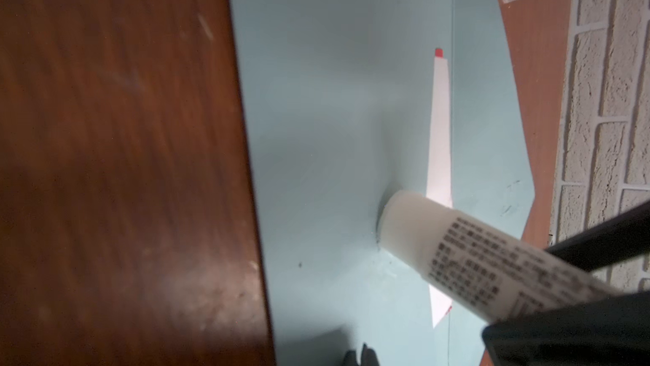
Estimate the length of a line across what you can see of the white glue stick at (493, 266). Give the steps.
Physical size ≈ 2.4 cm
Endpoints: (472, 312), (508, 235)
Apparent size = √((508 - 472)² + (312 - 235)²) = 85 px
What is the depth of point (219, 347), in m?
0.065
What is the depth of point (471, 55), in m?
0.156
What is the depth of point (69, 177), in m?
0.044
